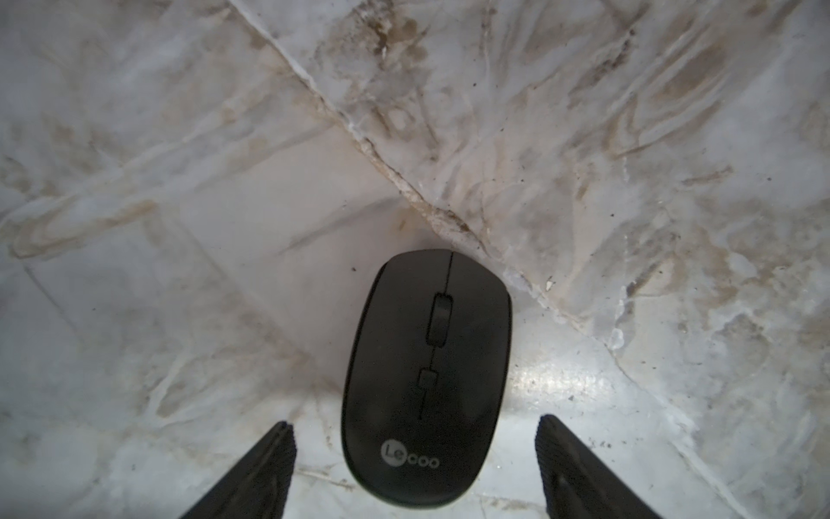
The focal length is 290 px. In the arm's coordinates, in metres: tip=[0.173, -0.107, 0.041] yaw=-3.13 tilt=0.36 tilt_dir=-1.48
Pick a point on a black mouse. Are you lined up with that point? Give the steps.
Black mouse: pixel (428, 364)
Where the gripper would land: (410, 427)
Offset right in the picture ~ 0.005 m
Offset up in the picture ~ 0.019 m
Picture right, in the arm's axes = (cos(yaw), sin(yaw)) = (cos(-3.13), sin(-3.13)) = (-1.000, -0.012)
Picture up, in the arm's axes = (-sin(yaw), cos(yaw)) = (0.012, -1.000)
Move = offset right * picture right + offset up * picture up = 0.005 * (-1.000, -0.012) + 0.019 * (0.012, -1.000) = (-0.005, -0.019) m
Target = tip + move = (0.173, -0.107) + (-0.005, -0.019) = (0.168, -0.126) m
Distance to move = sqrt((-0.005)**2 + (-0.019)**2) = 0.01965 m
Lined up (within 0.02 m)? 0.01965 < 0.02, so yes
